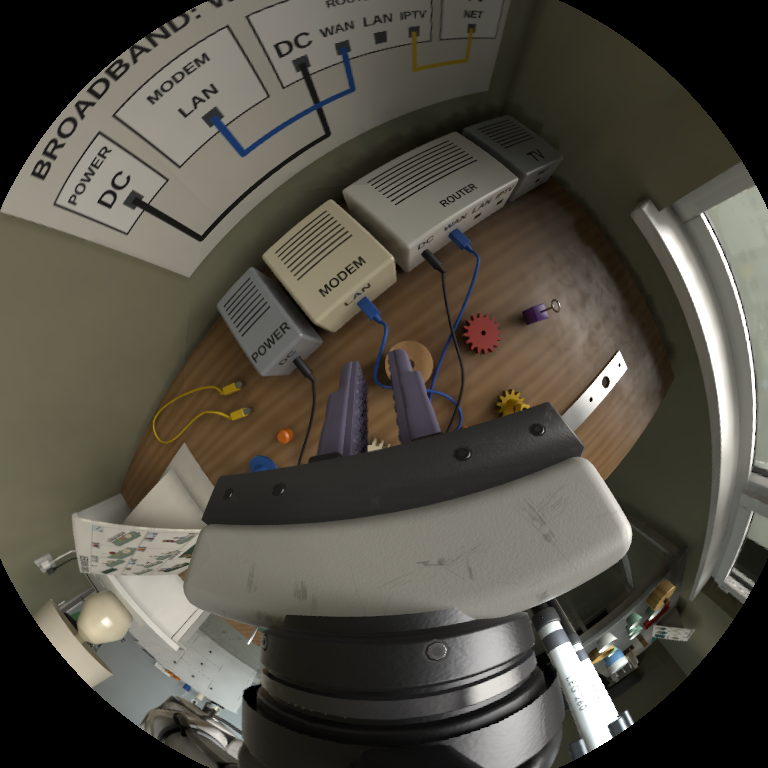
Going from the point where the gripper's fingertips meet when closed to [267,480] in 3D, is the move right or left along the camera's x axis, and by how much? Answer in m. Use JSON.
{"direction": "left", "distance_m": 0.031}

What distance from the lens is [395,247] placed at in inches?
10.34

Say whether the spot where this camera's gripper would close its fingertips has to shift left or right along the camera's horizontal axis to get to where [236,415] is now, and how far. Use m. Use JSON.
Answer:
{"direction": "left", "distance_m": 0.213}

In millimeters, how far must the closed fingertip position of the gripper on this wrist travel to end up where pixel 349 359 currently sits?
179

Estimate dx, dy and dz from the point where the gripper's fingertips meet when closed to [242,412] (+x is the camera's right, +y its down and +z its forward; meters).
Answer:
(-0.201, 0.050, 0.175)

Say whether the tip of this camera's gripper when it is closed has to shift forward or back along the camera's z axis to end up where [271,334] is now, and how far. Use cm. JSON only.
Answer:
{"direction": "forward", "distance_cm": 10.2}

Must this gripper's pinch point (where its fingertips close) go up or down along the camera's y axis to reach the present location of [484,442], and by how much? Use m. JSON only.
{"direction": "down", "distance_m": 0.023}

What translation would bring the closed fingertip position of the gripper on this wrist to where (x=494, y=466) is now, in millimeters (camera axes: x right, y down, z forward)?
(29, 27, -100)

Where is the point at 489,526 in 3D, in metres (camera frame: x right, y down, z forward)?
(0.020, 0.027, 0.040)

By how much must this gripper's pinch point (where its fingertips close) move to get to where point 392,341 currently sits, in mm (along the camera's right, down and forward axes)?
(15, -45, 167)

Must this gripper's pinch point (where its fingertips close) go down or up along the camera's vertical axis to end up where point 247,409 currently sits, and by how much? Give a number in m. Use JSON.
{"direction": "down", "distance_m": 0.045}

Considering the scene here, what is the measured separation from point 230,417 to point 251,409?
0.140ft

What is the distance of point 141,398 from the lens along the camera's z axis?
12.35 inches

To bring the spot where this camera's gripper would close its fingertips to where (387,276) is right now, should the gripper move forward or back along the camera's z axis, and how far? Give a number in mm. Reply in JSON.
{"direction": "forward", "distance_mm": 120}

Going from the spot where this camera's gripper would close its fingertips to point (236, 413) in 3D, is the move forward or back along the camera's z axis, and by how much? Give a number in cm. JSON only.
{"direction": "forward", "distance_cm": 17.6}

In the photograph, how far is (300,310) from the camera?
0.327 meters

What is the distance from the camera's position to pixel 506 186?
224 millimetres

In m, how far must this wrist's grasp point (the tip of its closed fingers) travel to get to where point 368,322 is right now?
0.183
